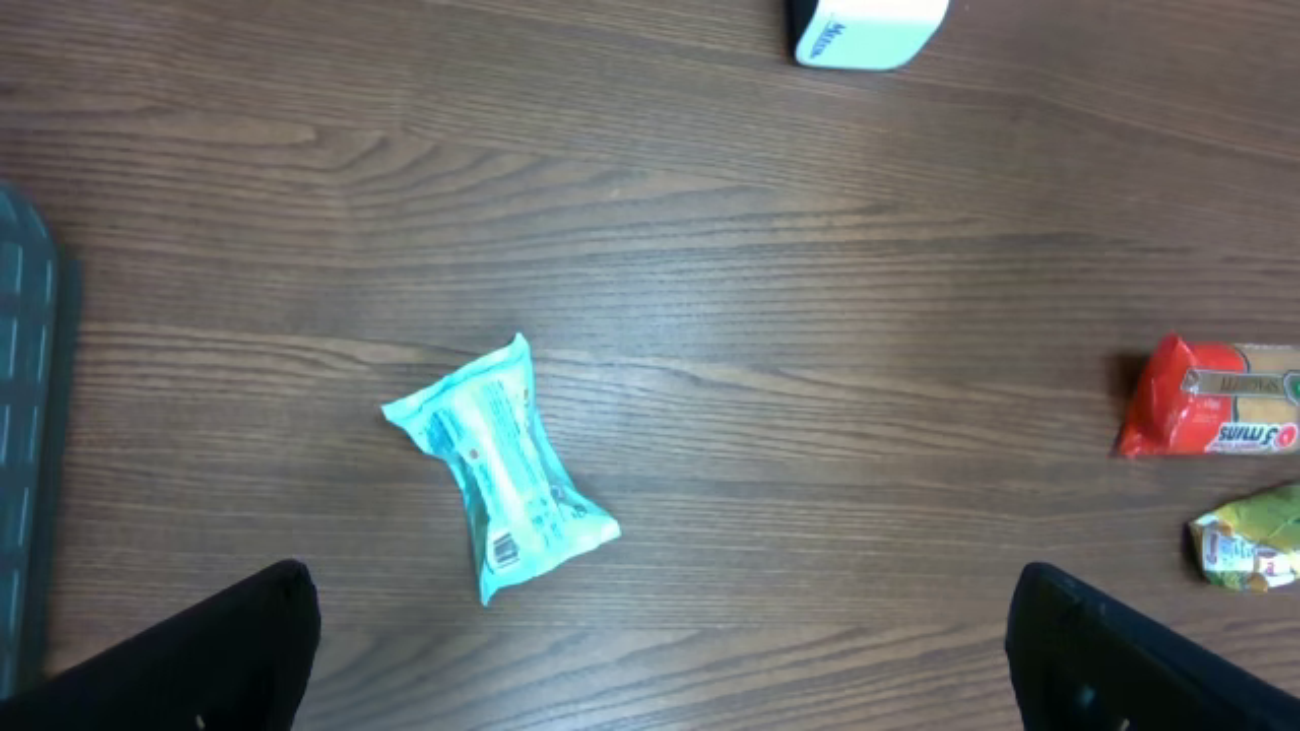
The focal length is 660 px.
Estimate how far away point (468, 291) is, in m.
0.388
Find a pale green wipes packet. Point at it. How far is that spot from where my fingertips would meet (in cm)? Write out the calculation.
Where the fingertips would meet: pixel (645, 600), depth ≈ 9.5 cm
Pale green wipes packet: pixel (472, 419), depth ≈ 35.0 cm
Ahead = object depth - fingertip depth = 35.0 - 9.5 = 25.5 cm
Right of the fingertips ≈ -9.4 cm
Down from the fingertips ≈ -0.6 cm
Straight-line distance = sqrt(ahead^2 + right^2 + down^2) = sqrt(25.5^2 + (-9.4)^2 + (-0.6)^2) = 27.2 cm
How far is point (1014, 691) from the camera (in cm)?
8.6
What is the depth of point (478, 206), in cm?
39.5
